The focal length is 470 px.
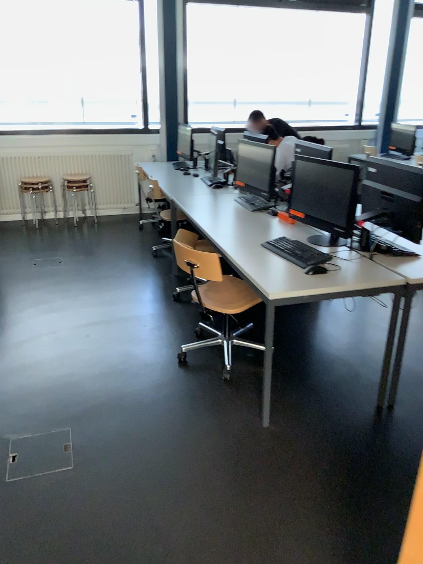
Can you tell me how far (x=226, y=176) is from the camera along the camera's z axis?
4.35 meters

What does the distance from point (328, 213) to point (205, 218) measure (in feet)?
3.08

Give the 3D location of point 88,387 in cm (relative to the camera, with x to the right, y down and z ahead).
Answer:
(-68, 63, 262)

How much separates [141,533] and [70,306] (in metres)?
2.15

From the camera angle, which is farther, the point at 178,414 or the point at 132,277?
the point at 132,277

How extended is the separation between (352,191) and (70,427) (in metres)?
1.88

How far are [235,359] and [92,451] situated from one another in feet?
3.53

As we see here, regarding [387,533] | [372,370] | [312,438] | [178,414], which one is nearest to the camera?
[387,533]

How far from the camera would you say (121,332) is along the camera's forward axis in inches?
127

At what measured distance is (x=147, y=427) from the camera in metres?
2.33

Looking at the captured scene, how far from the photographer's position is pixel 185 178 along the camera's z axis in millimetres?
4582

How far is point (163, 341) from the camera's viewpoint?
3.12 meters

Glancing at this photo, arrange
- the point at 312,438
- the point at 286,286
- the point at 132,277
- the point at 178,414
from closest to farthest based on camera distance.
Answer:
the point at 286,286 → the point at 312,438 → the point at 178,414 → the point at 132,277

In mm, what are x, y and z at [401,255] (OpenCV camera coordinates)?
(1018, -108, 2504)

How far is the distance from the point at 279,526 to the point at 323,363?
1248 mm

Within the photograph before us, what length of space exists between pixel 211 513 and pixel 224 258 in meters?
1.23

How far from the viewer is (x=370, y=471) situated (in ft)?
6.77

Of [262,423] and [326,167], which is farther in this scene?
[326,167]

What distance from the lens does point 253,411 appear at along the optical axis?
8.02 feet

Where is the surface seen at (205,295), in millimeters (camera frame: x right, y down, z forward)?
(-33, 113, 2723)

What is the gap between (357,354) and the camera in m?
2.99

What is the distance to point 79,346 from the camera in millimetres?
3045

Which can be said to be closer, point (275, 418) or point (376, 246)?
point (275, 418)
